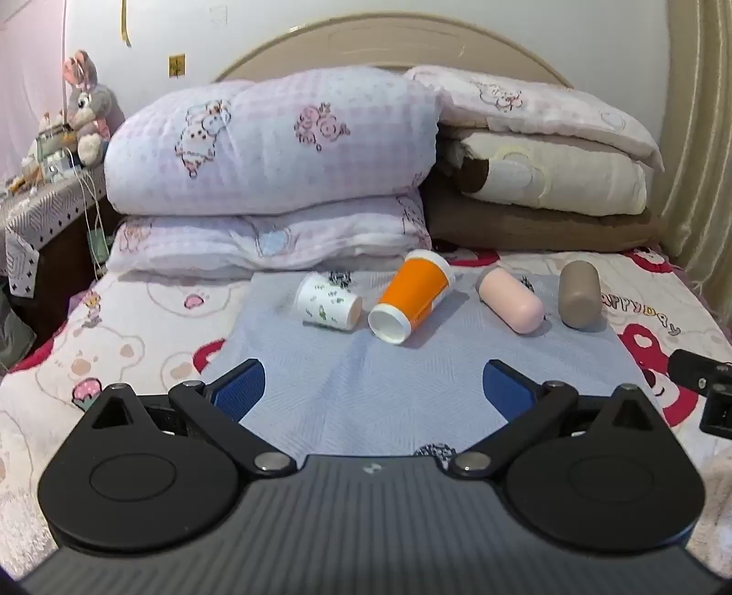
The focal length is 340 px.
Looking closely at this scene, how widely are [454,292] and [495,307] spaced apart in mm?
87

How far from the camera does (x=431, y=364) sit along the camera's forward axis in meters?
0.437

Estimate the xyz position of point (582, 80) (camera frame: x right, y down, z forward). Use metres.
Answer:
(0.737, -0.704, 0.864)

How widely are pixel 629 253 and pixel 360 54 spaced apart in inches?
36.86

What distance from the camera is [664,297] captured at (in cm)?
56.1

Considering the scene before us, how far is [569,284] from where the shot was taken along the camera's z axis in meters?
0.485

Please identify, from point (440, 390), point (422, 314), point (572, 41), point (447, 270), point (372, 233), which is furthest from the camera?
point (572, 41)

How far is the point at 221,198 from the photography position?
20.84 inches

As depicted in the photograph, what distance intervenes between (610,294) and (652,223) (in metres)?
0.292

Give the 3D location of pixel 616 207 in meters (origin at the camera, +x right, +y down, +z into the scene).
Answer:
(0.571, -0.174, 0.630)

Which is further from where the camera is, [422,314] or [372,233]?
[372,233]

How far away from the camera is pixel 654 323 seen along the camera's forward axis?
505 millimetres

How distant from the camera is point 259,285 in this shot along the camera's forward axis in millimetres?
588

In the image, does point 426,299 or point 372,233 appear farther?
point 372,233

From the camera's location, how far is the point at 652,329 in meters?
0.495

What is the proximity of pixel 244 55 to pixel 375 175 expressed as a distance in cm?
74.6

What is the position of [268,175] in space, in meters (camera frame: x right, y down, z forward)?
(-0.164, -0.171, 0.511)

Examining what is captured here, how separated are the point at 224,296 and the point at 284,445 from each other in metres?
0.347

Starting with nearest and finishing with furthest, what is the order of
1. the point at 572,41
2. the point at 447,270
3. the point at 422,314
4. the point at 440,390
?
the point at 440,390
the point at 422,314
the point at 447,270
the point at 572,41

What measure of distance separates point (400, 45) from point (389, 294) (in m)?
0.807

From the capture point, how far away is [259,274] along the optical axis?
0.607 metres

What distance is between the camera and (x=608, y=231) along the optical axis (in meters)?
0.666

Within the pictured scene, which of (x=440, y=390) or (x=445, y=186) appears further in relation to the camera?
(x=445, y=186)
